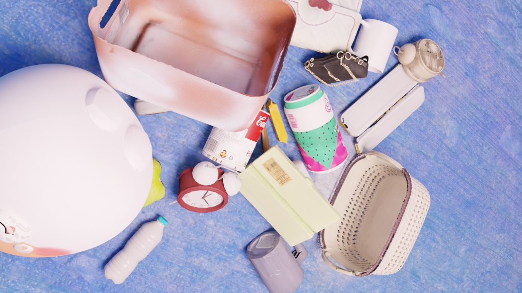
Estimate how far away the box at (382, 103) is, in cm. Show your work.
Edges: (355, 145), (423, 87)
Actual span ≈ 19.7 cm
Apparent span = sqrt((423 - 355)^2 + (145 - 87)^2) = 89 px
Focal length ≈ 440 px
Depth = focal length * actual span / apparent span = 440 * 19.7 / 89 = 97.4 cm
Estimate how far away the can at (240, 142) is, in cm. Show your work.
Edges: (263, 110), (234, 170)
Actual span ≈ 12.2 cm
Apparent span = sqrt((263 - 234)^2 + (170 - 110)^2) = 67 px
Depth = focal length * actual span / apparent span = 440 * 12.2 / 67 = 80.1 cm
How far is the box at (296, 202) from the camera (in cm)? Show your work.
Edges: (254, 160), (320, 231)
Actual span ≈ 18.3 cm
Apparent span = sqrt((320 - 254)^2 + (231 - 160)^2) = 97 px
Depth = focal length * actual span / apparent span = 440 * 18.3 / 97 = 83.0 cm
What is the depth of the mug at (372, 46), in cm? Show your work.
Edges: (386, 22), (368, 70)
Actual span ≈ 10.4 cm
Apparent span = sqrt((386 - 368)^2 + (70 - 22)^2) = 51 px
Depth = focal length * actual span / apparent span = 440 * 10.4 / 51 = 89.7 cm
